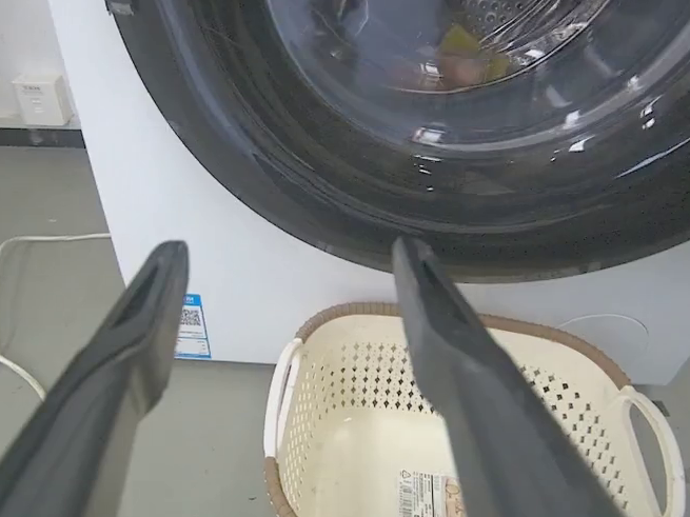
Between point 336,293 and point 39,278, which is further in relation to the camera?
point 39,278

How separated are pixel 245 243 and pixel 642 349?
1.431 ft

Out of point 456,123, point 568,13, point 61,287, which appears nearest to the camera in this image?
point 568,13

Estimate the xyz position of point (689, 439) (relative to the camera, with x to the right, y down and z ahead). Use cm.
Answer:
(38.4, 20.2, 61.5)

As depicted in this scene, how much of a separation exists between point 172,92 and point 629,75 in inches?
13.25

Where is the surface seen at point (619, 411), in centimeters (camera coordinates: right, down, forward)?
(23.4, 13.1, 46.9)

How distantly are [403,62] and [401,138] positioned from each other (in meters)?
0.061

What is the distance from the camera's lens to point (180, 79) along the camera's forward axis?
353mm

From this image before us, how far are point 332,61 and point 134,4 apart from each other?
152 mm

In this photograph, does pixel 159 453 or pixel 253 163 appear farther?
pixel 159 453

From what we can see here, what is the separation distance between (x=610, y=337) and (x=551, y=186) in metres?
0.245

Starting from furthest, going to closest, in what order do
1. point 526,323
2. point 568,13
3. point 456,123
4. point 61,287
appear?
point 61,287, point 526,323, point 456,123, point 568,13

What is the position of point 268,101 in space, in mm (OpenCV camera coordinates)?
(-57, -117, 375)

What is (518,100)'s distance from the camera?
42.2cm

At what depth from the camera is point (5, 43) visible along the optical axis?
91.3 centimetres

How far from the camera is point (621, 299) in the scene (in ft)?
1.751

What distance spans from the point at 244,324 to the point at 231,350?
49 millimetres

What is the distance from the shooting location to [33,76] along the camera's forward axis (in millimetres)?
943

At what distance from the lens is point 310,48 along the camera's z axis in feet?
1.268

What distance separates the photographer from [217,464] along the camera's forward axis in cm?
55.6

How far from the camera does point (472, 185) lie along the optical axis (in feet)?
1.353

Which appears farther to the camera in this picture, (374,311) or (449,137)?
(374,311)

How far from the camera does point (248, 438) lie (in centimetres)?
57.9
